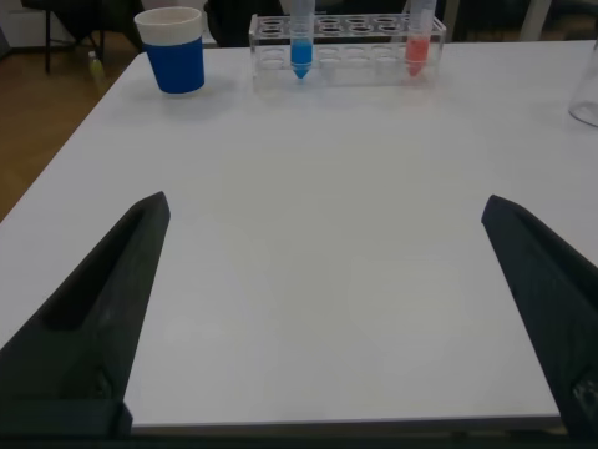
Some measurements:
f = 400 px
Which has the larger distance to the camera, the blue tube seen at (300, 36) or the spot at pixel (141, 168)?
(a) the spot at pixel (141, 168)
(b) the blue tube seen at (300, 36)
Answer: b
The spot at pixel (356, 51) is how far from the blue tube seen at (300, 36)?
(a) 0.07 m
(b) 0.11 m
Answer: b
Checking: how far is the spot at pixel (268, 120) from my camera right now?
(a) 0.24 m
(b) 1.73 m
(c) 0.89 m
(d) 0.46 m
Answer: d
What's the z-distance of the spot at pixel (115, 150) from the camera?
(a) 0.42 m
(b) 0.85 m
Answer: a
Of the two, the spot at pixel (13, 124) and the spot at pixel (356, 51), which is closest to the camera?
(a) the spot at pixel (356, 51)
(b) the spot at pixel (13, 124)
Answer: a
